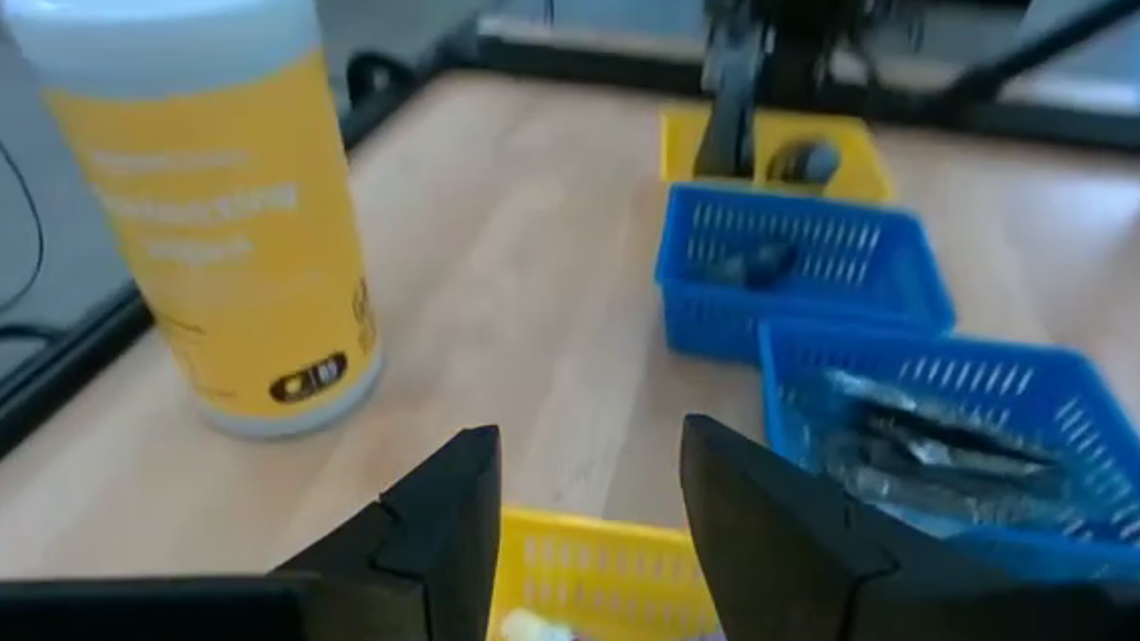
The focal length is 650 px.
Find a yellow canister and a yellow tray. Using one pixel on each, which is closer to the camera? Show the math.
Yellow canister: at (166, 39), depth ~ 21.4 cm
Yellow tray: at (599, 573), depth ~ 24.9 cm
Compare the depths: 21.4 < 24.9
Closer: yellow canister
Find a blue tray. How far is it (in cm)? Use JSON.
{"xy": [1030, 388], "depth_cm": 31.2}
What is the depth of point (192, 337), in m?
0.299
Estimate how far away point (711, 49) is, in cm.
70.8
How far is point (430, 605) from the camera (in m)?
0.060
